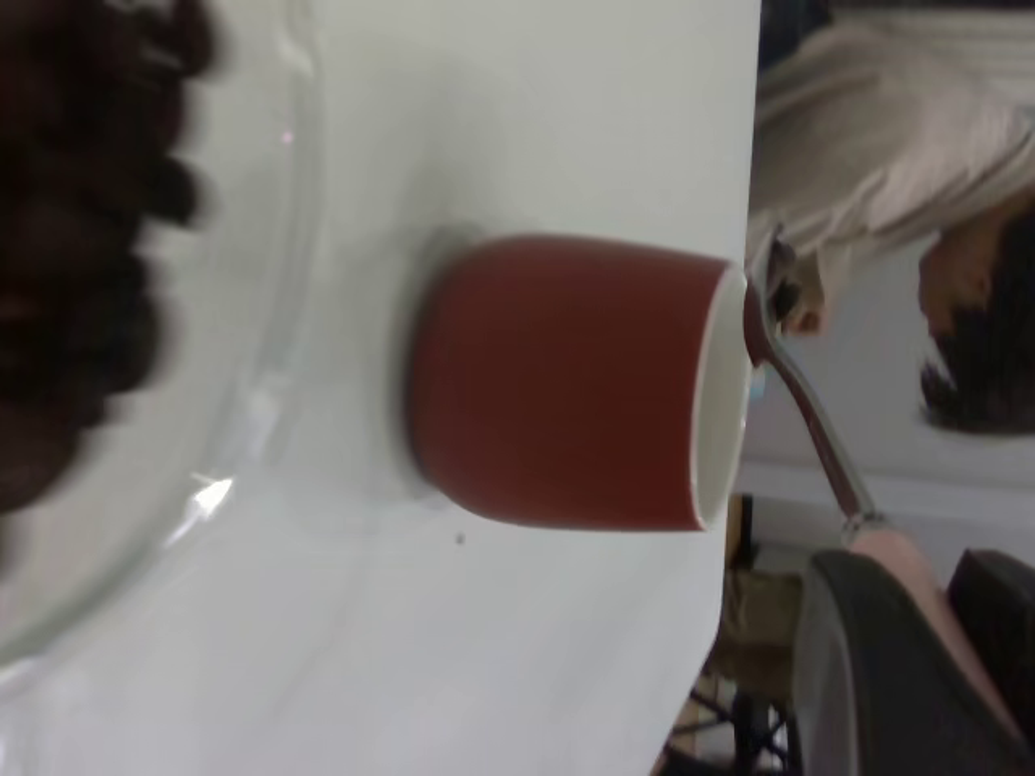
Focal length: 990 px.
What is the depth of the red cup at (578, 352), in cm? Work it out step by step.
Real size ≈ 8.6 cm
Edges: (567, 527), (586, 238)
Size in pixels = sqrt((586 - 567)^2 + (527 - 238)^2) = 290 px
Distance from the camera = focal length * real size / size in pixels = 990 * 8.6 / 290 = 29.4 cm
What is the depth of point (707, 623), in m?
0.817
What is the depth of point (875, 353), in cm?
161.5
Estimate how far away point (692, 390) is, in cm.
25.9
